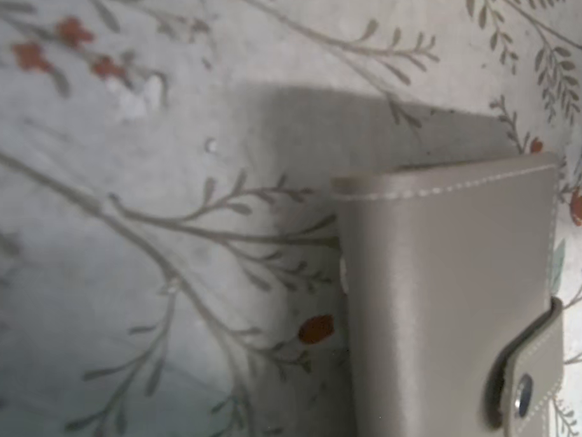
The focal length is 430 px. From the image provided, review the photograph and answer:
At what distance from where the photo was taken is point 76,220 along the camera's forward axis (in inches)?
2.90

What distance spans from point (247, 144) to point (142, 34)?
0.068 ft

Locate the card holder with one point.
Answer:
(448, 292)

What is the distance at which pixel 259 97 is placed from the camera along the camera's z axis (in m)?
0.084

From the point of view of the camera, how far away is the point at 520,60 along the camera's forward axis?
115mm

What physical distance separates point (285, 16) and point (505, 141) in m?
0.068

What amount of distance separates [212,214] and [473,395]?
0.194 ft

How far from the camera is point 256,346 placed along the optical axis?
85 millimetres

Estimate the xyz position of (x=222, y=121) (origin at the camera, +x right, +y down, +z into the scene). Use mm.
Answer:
(-10, -15, 82)

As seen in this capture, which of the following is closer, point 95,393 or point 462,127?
point 95,393

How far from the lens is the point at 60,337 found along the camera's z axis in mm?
73

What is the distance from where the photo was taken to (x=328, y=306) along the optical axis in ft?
0.298

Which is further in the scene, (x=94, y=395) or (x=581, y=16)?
(x=581, y=16)

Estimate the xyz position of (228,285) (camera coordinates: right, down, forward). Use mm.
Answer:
(-10, 12, 83)

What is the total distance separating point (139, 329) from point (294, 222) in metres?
0.031

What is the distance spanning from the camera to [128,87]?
0.076 meters

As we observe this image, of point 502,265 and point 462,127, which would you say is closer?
point 502,265

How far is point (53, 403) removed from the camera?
0.073 metres
